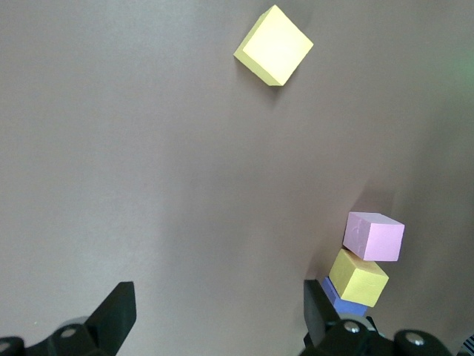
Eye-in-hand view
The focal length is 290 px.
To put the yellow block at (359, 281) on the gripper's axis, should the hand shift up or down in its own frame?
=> down
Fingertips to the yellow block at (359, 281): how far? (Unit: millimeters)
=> approx. 361 mm
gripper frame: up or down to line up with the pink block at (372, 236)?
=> down
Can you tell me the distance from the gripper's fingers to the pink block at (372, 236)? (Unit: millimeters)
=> approx. 337 mm
